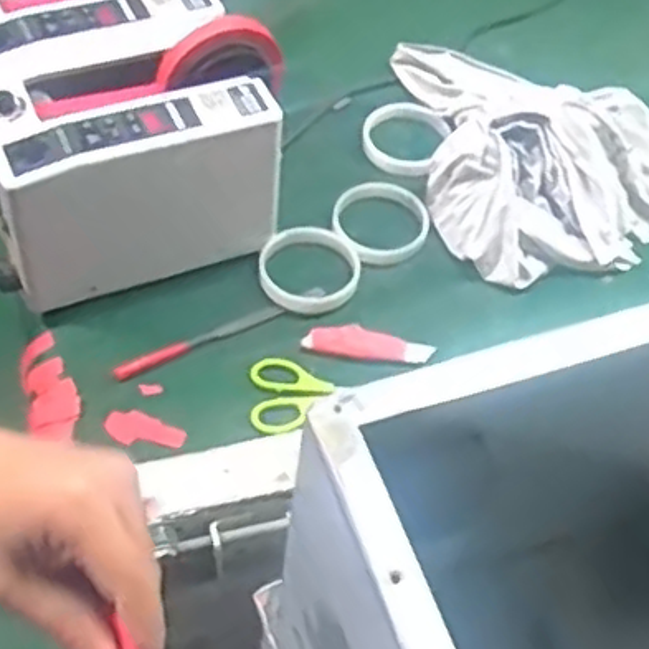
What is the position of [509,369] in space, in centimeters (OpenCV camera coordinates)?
(7.4, 1.8, 37.9)

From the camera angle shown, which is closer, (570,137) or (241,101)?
(241,101)

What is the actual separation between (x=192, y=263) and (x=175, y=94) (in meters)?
0.139

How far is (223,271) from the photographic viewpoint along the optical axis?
0.778 metres

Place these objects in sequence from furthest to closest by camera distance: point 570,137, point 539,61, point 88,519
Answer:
point 539,61 → point 570,137 → point 88,519

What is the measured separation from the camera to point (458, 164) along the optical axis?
0.807 metres

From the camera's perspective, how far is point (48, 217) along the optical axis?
665 millimetres

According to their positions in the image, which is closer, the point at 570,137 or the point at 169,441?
the point at 169,441

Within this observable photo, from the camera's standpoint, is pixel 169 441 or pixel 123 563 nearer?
pixel 123 563

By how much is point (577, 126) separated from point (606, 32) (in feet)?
0.975

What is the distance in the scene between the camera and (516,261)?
78.6 centimetres

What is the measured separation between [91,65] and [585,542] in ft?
1.651

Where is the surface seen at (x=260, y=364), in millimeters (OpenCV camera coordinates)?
(-50, 31, 727)

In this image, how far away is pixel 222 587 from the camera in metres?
0.733

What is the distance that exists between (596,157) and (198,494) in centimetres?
44.7

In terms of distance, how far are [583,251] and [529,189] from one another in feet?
0.232

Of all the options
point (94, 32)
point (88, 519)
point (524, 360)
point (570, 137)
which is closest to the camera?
point (88, 519)

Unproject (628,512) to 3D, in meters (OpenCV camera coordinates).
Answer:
(0.200, 0.124, 0.624)

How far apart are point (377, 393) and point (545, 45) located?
30.45 inches

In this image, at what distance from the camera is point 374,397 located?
1.204 feet

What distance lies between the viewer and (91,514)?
0.325 meters

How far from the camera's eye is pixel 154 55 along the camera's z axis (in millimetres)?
739

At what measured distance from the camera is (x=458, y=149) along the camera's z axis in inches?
32.44
